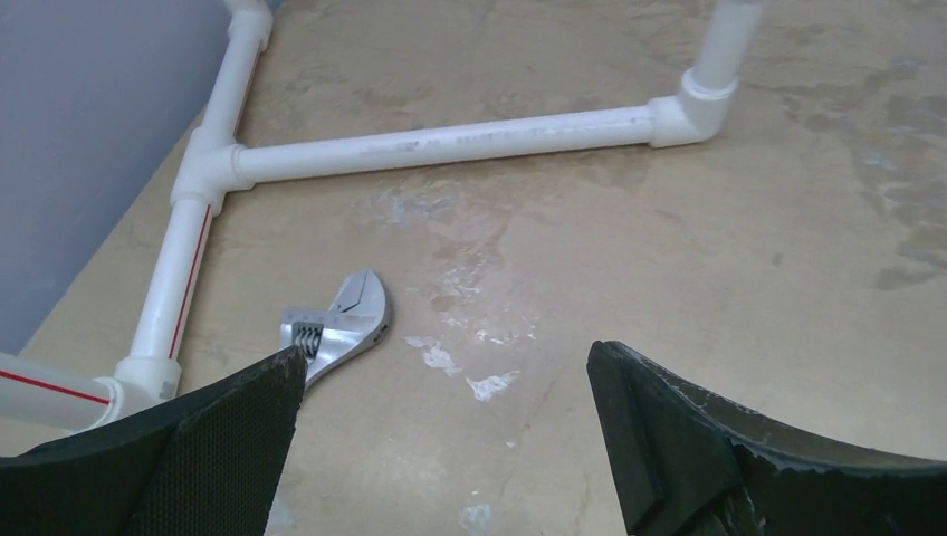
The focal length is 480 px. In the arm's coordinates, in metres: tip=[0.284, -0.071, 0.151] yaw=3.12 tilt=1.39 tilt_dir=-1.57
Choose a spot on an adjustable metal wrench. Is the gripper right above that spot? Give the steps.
Adjustable metal wrench: pixel (340, 322)
Spot straight below the gripper: (496, 443)
Offset right in the picture ≈ -0.093 m
Offset up in the picture ≈ 0.069 m
Picture right, in the arm's axes = (cos(yaw), sin(yaw)) = (cos(3.12), sin(3.12)) = (-1.000, 0.022)
Picture up, in the arm's axes = (-sin(yaw), cos(yaw)) = (-0.022, -1.000)
Move = offset right × picture right + offset up × picture up = -0.093 × (-1.000, 0.022) + 0.069 × (-0.022, -1.000) = (0.091, -0.071) m
Target = tip + move = (0.284, -0.071) + (0.091, -0.071) = (0.375, -0.142) m
Length of the move = √(0.091² + (-0.071)²) = 0.115 m
Lined up (within 0.02 m)? 0.115 ≥ 0.02, so no
